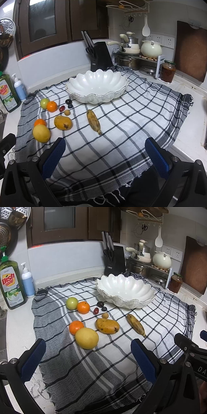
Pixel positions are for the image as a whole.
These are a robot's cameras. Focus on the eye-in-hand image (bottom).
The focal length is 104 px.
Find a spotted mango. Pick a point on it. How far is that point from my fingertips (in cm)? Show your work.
Where the fingertips would meet: at (88, 336), depth ≈ 13.1 cm
Spotted mango: at (107, 326), depth ≈ 29.1 cm
Forward = object depth - fingertip depth = 29.1 - 13.1 = 16.0 cm
Right of the fingertips ≈ 5.6 cm
Down from the fingertips ≈ 1.2 cm
Total distance = √(forward² + right² + down²) = √(16.0² + 5.6² + 1.2²) = 17.0 cm
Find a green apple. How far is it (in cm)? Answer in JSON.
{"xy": [72, 303], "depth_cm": 37.7}
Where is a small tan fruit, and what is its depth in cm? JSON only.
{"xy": [105, 315], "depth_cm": 35.5}
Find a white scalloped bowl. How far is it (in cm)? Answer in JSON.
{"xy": [123, 295], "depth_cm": 49.3}
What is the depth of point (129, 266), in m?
0.758
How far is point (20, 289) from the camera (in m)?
0.396
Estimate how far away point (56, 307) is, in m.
0.413
